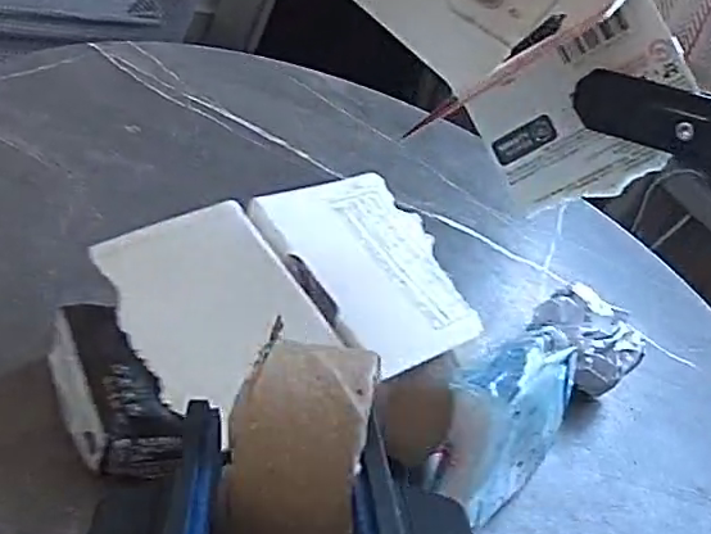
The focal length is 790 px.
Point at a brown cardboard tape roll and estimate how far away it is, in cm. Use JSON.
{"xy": [295, 470], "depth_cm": 10.2}
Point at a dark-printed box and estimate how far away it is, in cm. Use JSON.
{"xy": [113, 406], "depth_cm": 19.9}
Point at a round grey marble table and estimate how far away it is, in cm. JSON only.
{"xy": [646, 496], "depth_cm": 28.4}
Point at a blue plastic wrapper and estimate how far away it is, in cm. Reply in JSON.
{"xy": [524, 406], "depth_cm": 21.1}
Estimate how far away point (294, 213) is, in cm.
25.9
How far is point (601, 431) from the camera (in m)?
0.31
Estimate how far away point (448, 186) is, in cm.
46.1
